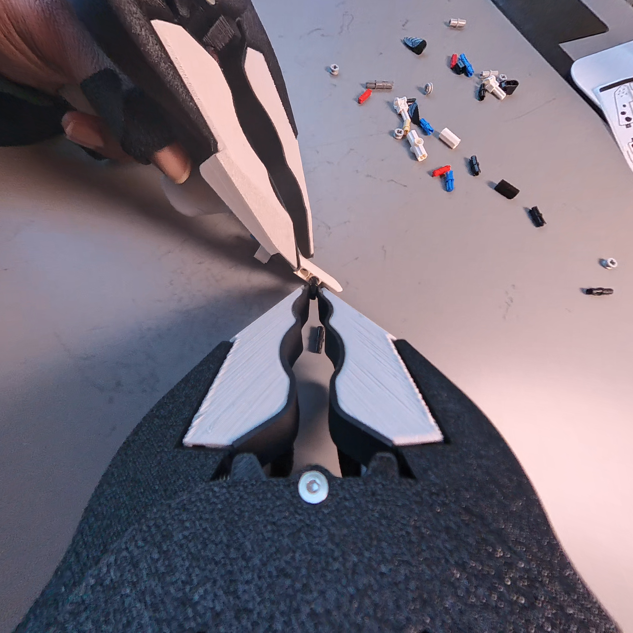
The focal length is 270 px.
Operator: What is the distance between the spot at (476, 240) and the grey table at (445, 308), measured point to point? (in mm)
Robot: 62 millimeters
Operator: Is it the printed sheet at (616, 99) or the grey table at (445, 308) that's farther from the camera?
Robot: the printed sheet
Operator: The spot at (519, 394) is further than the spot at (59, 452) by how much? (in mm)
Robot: 32 millimeters
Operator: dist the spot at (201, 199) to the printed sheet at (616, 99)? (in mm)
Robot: 378 millimeters
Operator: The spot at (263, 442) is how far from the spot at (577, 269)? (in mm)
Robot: 251 millimeters
